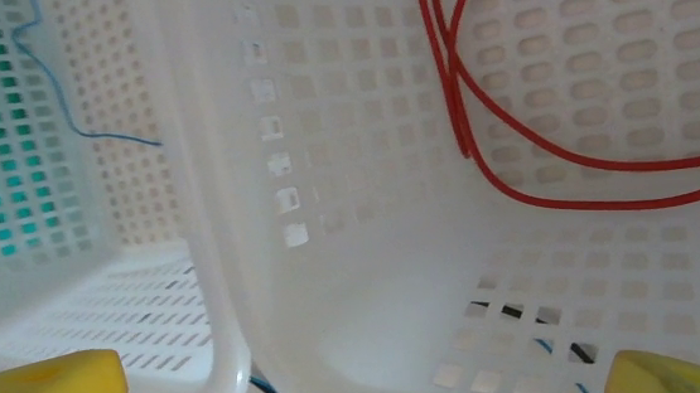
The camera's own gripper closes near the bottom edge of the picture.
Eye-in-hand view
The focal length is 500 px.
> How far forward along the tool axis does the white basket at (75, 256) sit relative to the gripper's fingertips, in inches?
About 8.3 in along the axis.
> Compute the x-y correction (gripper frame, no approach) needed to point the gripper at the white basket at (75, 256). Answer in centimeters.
Shift 19.6 cm left and 11.2 cm down.
